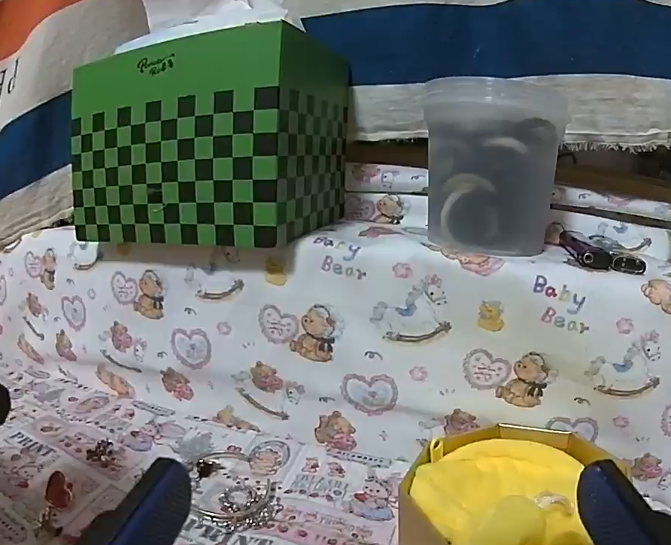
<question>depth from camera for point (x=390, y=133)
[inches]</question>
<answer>Roughly 13.7 in</answer>
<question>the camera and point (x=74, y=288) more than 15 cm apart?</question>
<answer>Yes</answer>
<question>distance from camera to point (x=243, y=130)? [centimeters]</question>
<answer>Roughly 24.5 cm</answer>
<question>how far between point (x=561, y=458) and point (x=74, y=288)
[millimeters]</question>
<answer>Roughly 383 mm</answer>
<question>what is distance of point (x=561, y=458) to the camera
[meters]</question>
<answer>Roughly 0.222 m</answer>
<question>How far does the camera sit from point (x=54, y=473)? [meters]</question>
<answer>Roughly 0.226 m</answer>
